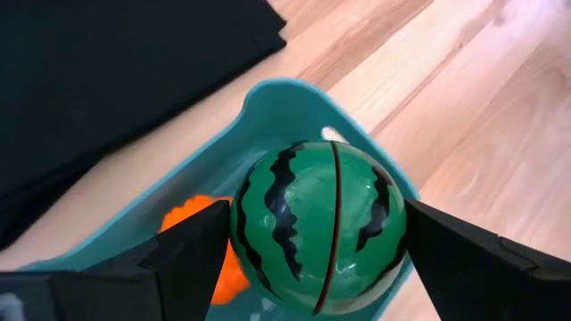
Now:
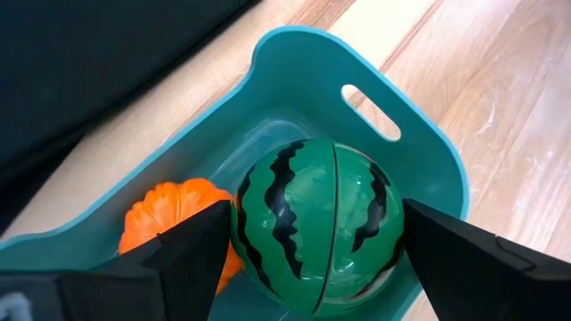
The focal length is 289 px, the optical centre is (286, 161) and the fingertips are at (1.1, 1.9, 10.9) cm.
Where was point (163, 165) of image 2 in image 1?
[170, 187]
